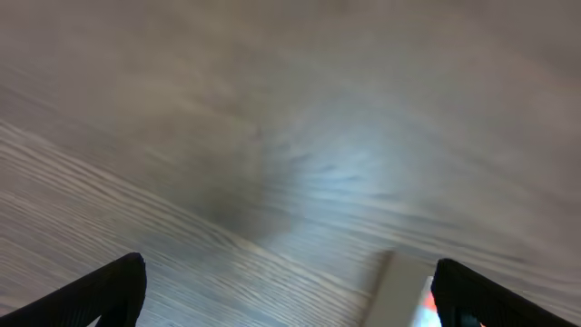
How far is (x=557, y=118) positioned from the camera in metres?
0.38

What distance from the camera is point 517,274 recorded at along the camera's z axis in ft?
1.21

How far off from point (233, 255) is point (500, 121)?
1.219 ft

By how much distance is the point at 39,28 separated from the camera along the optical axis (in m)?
0.33

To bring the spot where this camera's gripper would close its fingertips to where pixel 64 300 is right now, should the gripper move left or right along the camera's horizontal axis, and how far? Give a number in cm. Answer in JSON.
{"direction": "left", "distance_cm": 4.8}

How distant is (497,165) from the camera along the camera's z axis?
0.37 m

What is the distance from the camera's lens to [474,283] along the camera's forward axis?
0.07 metres

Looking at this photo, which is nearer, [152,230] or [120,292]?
[120,292]

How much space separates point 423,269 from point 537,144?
0.24 metres

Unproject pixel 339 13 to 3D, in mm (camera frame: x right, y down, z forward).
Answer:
(58, -185, 359)

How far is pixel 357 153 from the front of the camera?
35.5 centimetres

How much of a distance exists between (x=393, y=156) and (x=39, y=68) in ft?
1.38

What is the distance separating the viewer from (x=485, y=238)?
367 mm

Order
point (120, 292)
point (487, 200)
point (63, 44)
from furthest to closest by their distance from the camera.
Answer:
point (487, 200)
point (63, 44)
point (120, 292)

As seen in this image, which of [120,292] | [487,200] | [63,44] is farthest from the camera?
[487,200]

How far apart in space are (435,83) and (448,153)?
9.0 centimetres

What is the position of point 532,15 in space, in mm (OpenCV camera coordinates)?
(313, -194, 380)

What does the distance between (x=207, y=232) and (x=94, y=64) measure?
0.753ft

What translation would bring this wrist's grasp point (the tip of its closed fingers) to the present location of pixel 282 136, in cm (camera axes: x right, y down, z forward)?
(-1.0, -6.7, 25.3)

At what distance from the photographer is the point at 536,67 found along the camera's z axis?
0.38m

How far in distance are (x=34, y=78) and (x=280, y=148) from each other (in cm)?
28.7

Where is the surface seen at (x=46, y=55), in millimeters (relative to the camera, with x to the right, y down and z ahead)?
(-276, -123, 328)

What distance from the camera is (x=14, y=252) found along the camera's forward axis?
12.58 inches

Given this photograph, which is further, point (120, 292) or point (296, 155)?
point (296, 155)

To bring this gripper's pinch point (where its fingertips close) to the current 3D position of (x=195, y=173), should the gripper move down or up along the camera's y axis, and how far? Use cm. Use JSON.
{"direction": "up", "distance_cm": 2.4}

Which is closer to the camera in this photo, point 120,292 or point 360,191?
point 120,292

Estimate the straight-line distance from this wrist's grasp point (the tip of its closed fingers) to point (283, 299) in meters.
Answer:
0.28
